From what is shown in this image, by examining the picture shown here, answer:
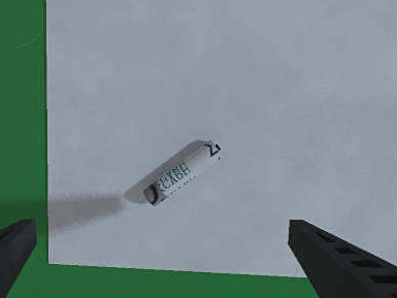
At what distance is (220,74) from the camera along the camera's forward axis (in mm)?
177

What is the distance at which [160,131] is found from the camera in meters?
0.18

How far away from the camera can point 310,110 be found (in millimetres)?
186

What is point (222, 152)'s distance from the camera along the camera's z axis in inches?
7.34

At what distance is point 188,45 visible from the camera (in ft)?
0.56

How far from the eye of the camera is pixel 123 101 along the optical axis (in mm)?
175

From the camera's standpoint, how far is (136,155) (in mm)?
182
